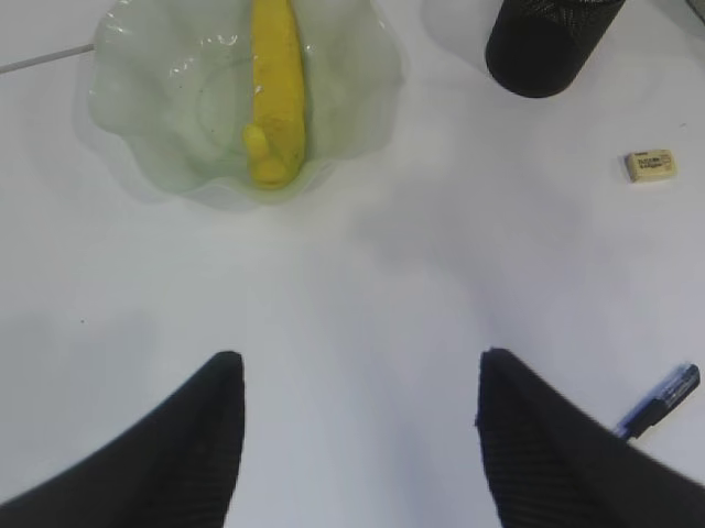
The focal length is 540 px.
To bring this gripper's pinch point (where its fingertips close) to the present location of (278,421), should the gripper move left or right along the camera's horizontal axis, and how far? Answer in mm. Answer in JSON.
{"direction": "left", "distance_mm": 51}

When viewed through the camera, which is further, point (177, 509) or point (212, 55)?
point (212, 55)

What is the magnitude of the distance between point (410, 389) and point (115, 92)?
0.949 feet

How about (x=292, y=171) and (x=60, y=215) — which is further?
(x=60, y=215)

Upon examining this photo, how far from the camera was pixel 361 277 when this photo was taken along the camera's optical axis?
1.276 ft

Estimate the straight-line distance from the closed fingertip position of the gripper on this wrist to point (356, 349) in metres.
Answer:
0.25

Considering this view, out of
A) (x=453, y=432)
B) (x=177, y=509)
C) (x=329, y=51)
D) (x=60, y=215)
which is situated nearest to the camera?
(x=177, y=509)

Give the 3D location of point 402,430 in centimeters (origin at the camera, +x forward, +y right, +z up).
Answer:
(35.3, 3.2, -12.1)

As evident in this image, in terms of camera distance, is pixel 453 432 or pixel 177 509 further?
pixel 453 432

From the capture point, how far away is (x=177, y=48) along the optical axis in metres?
0.43

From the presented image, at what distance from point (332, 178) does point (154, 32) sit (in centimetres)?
17.4

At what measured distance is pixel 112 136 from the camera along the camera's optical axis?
16.53 inches

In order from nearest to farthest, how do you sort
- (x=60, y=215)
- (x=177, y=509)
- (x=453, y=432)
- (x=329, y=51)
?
(x=177, y=509) → (x=453, y=432) → (x=60, y=215) → (x=329, y=51)

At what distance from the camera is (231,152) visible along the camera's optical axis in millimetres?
416

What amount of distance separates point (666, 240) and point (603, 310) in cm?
7.9

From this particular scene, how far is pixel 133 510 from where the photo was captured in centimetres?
6.5

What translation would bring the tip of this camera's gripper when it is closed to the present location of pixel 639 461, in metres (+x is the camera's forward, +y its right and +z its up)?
(-0.044, 0.038, 0.002)

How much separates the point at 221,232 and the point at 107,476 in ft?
1.09

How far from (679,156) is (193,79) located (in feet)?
1.29

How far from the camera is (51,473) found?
33.5 cm

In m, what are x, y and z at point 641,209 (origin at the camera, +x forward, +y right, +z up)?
(0.417, 0.220, 0.027)

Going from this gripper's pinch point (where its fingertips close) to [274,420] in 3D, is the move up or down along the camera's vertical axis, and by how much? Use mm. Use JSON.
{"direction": "down", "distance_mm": 82}

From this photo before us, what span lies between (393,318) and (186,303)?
5.69 inches

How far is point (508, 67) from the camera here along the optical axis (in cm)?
43.5

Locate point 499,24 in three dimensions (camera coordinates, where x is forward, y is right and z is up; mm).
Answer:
(426, 114, 172)

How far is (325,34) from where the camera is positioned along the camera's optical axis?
43.4 centimetres

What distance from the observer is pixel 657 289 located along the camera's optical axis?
0.40m
